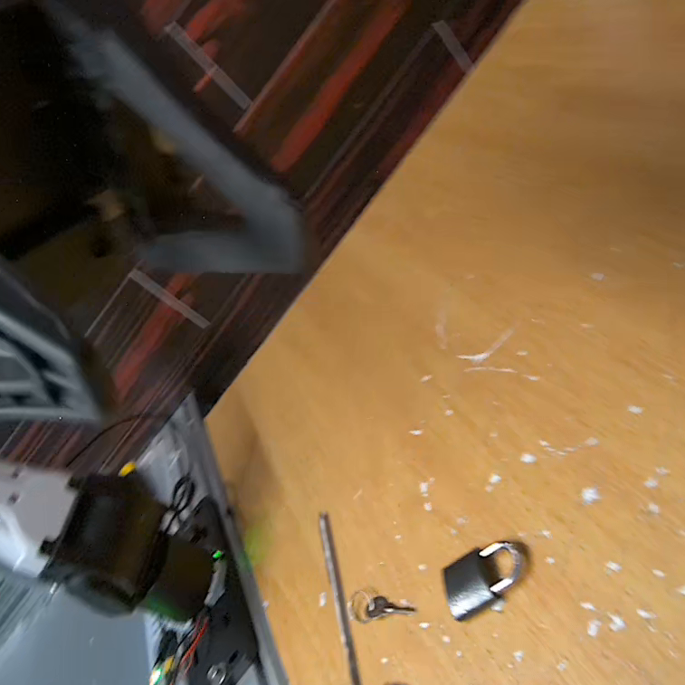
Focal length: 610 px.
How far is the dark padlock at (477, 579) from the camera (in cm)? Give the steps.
Physical span ~ 5.3 cm
Edges: (447, 600), (525, 549)
Span in pixels = sqrt((525 - 447)**2 + (600 - 549)**2) = 93 px
Distance = focal length * physical span / span in pixels = 610 * 5.3 / 93 = 34.8 cm
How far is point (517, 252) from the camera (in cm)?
49.0
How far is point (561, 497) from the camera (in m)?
0.354
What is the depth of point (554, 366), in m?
0.407
